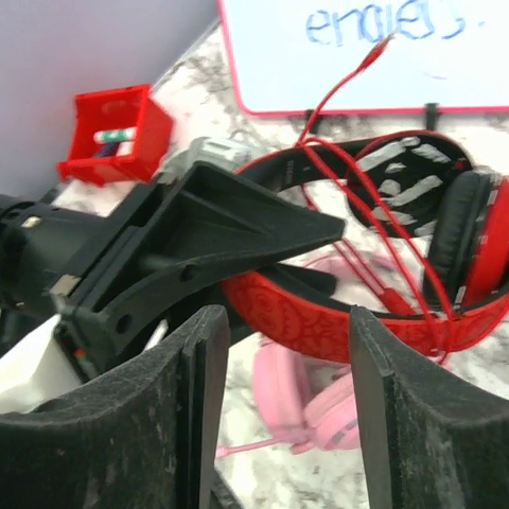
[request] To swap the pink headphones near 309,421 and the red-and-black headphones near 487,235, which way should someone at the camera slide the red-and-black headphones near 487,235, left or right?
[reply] left
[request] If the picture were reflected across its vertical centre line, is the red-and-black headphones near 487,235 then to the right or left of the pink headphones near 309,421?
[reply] left
